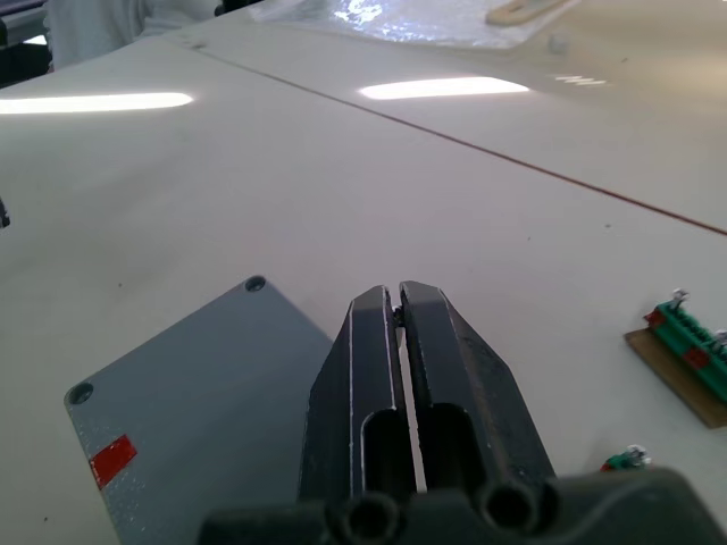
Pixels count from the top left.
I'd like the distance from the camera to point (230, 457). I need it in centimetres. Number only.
11.2
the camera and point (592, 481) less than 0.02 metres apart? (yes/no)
No.
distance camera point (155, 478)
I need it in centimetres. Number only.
11.0
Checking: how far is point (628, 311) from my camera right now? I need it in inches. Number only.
7.7
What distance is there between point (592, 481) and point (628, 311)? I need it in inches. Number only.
6.9
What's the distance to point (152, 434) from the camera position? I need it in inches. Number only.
4.7
